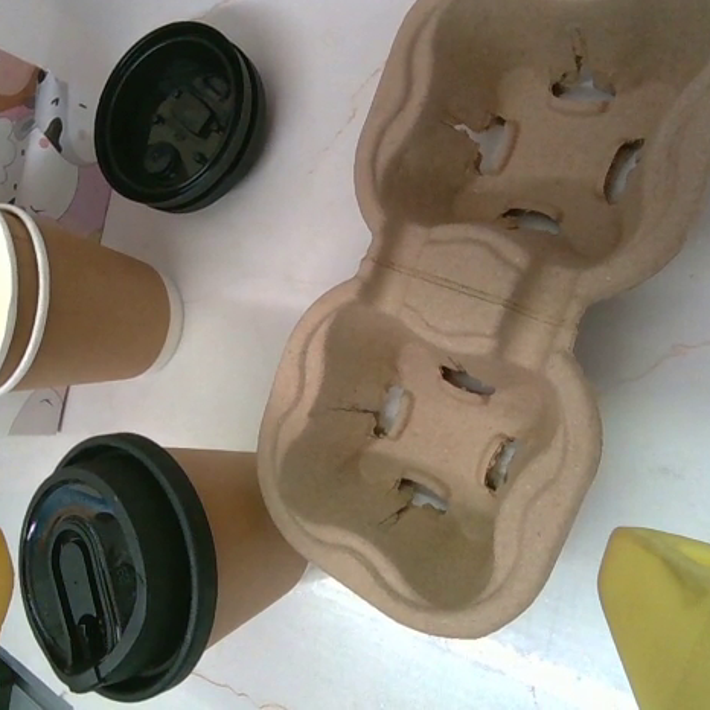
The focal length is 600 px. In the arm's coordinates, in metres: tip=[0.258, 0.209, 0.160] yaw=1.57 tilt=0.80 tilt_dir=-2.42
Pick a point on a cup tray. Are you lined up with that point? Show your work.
Cup tray: at (483, 329)
Going straight down, the gripper lands at: (497, 488)
Error right in the image ≈ -0.001 m
Error up in the image ≈ 0.046 m
Image right, in the arm's axes = (cos(yaw), sin(yaw)) = (cos(1.57), sin(1.57)) = (0.001, 1.000)
Image up, in the arm's axes = (-sin(yaw), cos(yaw)) = (-1.000, 0.001)
Move = error right × image right + error up × image up = -0.001 × (0.001, 1.000) + 0.046 × (-1.000, 0.001) = (-0.046, -0.001) m
Target = tip + move = (0.258, 0.209) + (-0.046, -0.001) = (0.212, 0.208) m
Length of the move = √((-0.046)² + (-0.001)²) = 0.046 m
Lined up (within 0.02 m)? 0.046 ≥ 0.02, so no
